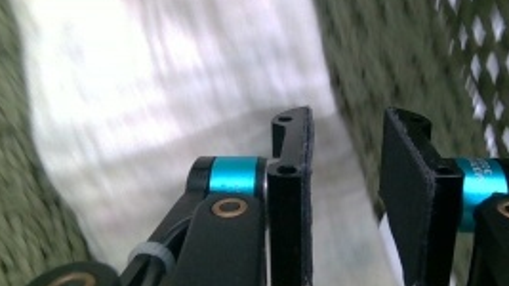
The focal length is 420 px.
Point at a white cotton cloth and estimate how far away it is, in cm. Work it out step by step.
Position in the image: (162, 4)
Edges: (50, 176), (329, 83)
Size in pixels = √((329 − 50)² + (176 − 83)²) = 294 px
Real size ≈ 8.9 cm
Depth = focal length × real size ÷ size in pixels = 420 × 8.9 ÷ 294 = 12.7 cm
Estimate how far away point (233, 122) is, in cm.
11.8
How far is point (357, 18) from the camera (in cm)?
14.1
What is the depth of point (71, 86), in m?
0.122
